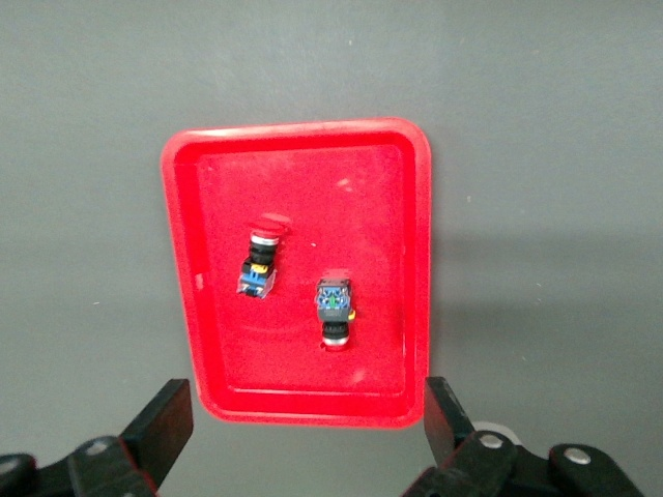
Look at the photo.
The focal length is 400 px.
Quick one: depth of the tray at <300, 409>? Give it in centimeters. 47.5 cm.
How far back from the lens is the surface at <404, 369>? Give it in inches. 18.1 in.
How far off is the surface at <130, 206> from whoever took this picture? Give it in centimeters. 44.8 cm.
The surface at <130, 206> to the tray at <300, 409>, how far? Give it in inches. 12.0 in.
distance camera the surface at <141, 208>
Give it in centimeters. 44.6 cm.
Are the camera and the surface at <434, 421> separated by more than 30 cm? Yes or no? No.
